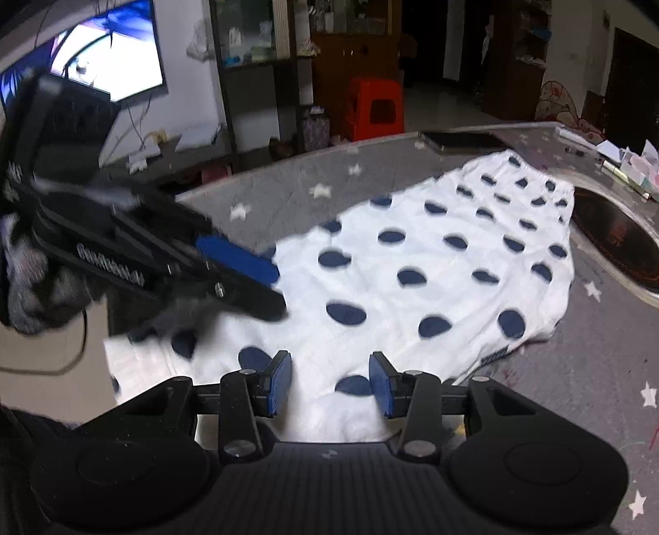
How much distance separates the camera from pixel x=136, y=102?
131 cm
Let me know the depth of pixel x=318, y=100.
180 cm
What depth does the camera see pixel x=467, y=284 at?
20 cm
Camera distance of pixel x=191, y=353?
15 cm
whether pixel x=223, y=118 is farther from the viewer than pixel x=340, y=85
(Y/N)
N
